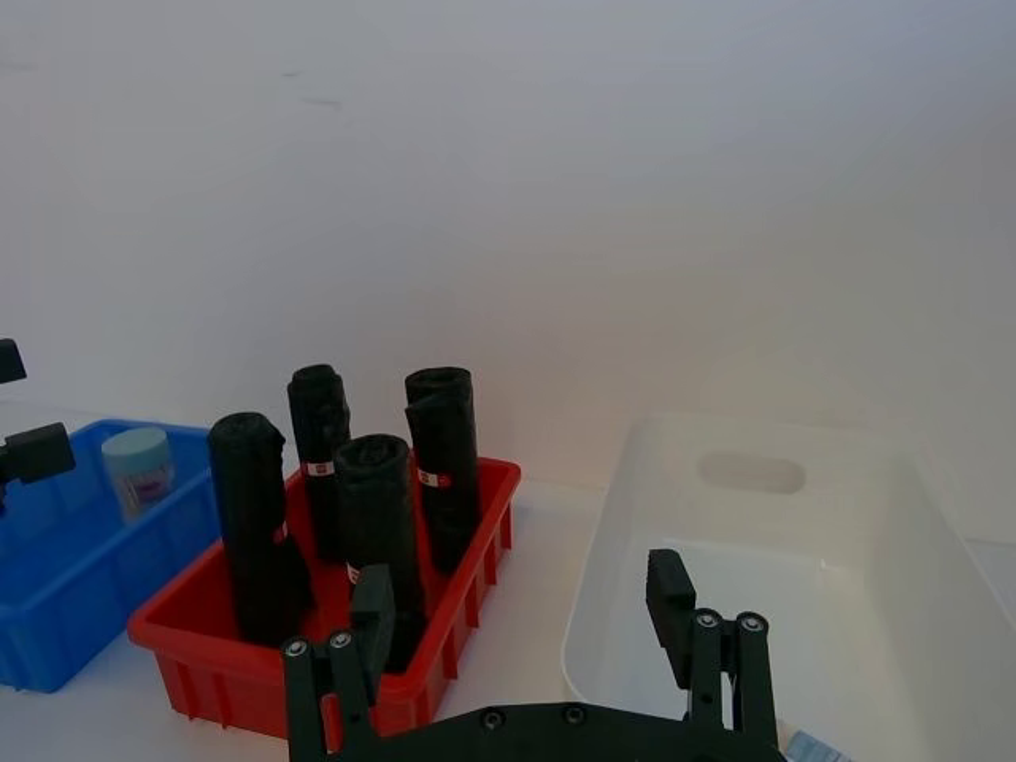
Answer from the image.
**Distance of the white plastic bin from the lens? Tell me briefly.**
0.406 metres.

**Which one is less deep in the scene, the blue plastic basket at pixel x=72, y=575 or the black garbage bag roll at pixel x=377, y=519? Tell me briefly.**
I'd say the black garbage bag roll.

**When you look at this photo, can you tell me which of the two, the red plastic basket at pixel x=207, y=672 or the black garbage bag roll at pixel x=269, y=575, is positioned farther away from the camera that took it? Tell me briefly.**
My answer is the black garbage bag roll.

